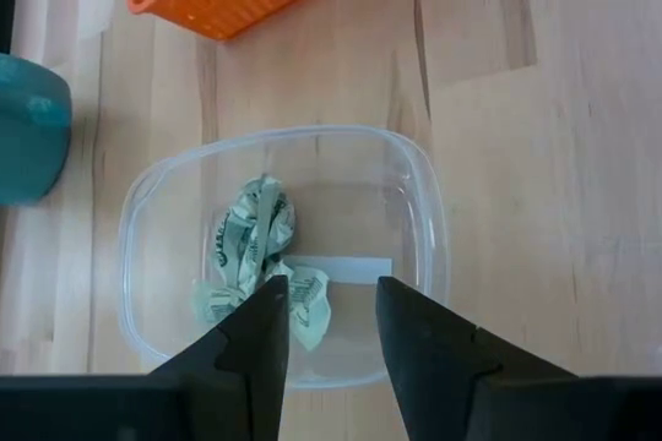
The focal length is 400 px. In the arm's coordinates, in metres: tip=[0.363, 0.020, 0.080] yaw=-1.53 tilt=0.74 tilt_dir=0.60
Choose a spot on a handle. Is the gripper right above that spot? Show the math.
Handle: pixel (20, 90)
Spot straight below the gripper: (396, 307)
Offset right in the image ≈ -0.200 m
Offset up in the image ≈ 0.129 m
Image right, in the arm's axes = (cos(yaw), sin(yaw)) = (cos(-1.53), sin(-1.53)) = (0.041, -0.999)
Image up, in the arm's axes = (-sin(yaw), cos(yaw)) = (0.999, 0.041)
Move = offset right × image right + offset up × image up = -0.200 × (0.041, -0.999) + 0.129 × (0.999, 0.041) = (0.121, 0.205) m
New position = tip + move = (0.363, 0.020) + (0.121, 0.205) = (0.484, 0.225) m
Distance to move = √(0.121² + 0.205²) = 0.238 m
Lined up (within 0.02 m)? 0.238 ≥ 0.02, so no
